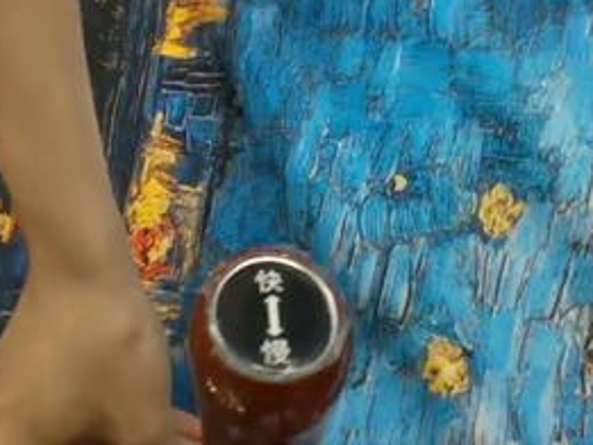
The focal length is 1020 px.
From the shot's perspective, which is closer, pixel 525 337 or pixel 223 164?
pixel 525 337

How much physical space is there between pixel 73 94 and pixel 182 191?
0.14 meters

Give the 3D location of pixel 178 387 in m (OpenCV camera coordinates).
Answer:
(-0.054, 0.076, 0.477)

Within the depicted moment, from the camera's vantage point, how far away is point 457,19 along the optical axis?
507 millimetres

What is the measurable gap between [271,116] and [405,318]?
0.12 m

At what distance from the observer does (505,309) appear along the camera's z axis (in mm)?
469

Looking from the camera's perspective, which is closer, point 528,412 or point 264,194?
point 528,412

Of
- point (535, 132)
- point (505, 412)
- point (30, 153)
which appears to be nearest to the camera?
point (30, 153)

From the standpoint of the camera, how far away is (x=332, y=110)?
1.653 ft

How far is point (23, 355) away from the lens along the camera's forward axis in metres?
0.39

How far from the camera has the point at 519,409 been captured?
0.45 m

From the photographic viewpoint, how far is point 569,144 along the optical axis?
48.1 cm

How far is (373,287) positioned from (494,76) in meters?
0.12

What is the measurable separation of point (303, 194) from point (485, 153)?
8.9 cm

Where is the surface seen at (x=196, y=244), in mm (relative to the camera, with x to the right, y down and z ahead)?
(-48, 10, 495)

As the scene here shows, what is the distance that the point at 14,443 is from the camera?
38.8 cm

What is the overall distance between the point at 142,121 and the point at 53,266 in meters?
0.16

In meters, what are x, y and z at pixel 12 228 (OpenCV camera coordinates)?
(-0.140, 0.003, 0.510)

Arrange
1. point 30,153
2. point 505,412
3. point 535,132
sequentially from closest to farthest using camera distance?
point 30,153 < point 505,412 < point 535,132

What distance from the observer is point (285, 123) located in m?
0.50

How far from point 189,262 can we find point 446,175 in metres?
0.13

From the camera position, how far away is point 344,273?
47.7cm

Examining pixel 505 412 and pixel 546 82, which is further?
pixel 546 82
